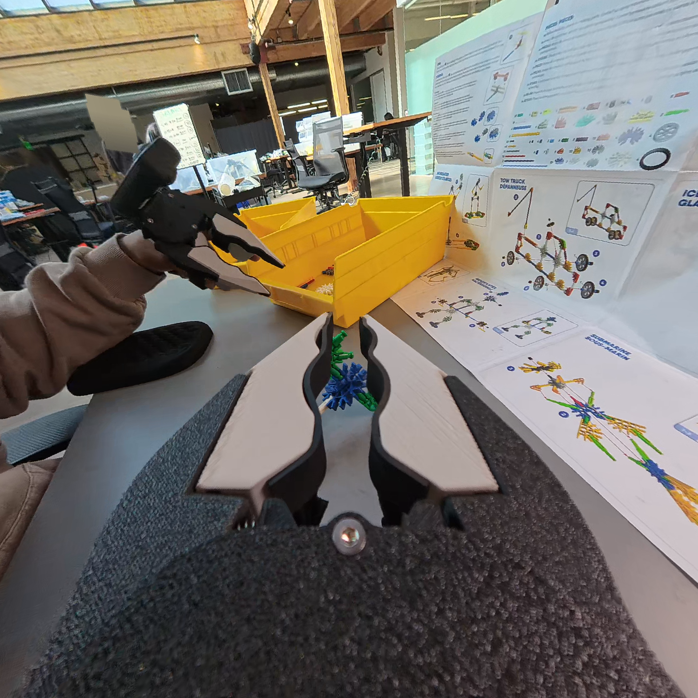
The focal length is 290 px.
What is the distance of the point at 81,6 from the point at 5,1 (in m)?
0.95

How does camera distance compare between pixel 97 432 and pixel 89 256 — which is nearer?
pixel 97 432

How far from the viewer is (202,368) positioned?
1.270ft

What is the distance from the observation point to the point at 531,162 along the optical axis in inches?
13.25

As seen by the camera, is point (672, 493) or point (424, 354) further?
point (424, 354)

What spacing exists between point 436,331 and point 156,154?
33.6 cm

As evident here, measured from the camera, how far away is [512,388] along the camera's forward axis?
0.874 ft

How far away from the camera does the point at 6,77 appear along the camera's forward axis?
4724 millimetres

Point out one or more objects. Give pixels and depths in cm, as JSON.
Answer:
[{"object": "blue snowflake connector", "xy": [345, 389], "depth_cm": 23.7}, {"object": "beige sleeve", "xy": [75, 309], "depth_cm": 36.4}, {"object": "grey table", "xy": [264, 340], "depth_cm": 41.8}, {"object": "large printed instruction sheet", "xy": [566, 340], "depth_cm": 30.4}]

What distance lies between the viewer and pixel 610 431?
21.7cm

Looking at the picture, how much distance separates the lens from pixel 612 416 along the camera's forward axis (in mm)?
226

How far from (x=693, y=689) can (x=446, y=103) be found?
60.8 cm

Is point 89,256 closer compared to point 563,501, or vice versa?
point 563,501

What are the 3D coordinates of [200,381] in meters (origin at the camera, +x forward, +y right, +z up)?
(0.363, -0.185, -0.040)

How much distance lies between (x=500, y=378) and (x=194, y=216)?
1.273 ft

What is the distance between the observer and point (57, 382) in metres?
0.38

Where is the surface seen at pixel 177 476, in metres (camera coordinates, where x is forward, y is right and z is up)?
(0.065, -0.038, -0.028)

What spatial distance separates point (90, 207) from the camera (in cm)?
401.6
